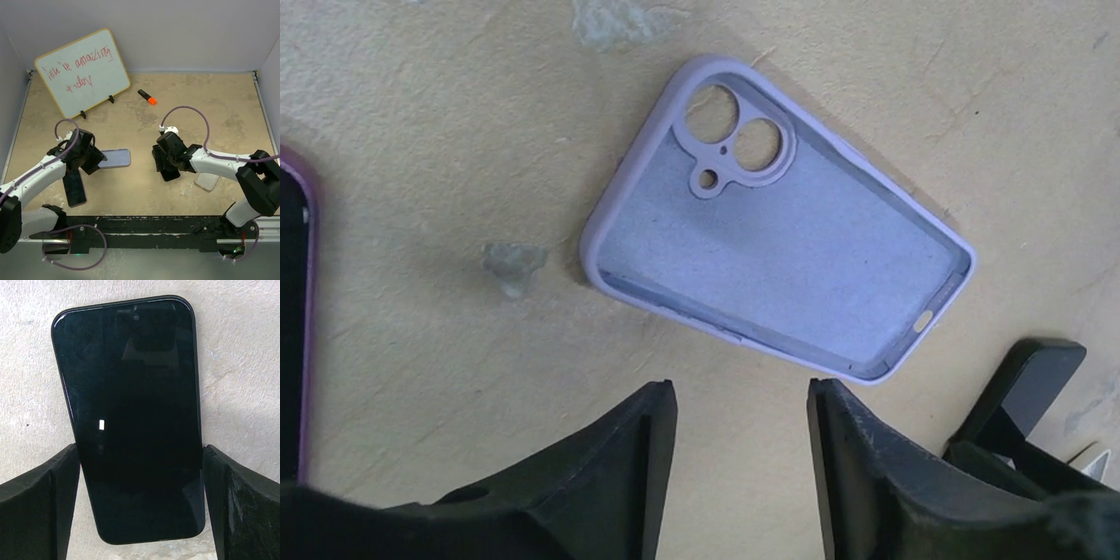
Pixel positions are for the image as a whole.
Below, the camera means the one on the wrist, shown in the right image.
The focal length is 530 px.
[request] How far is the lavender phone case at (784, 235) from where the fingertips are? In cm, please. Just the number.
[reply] 6
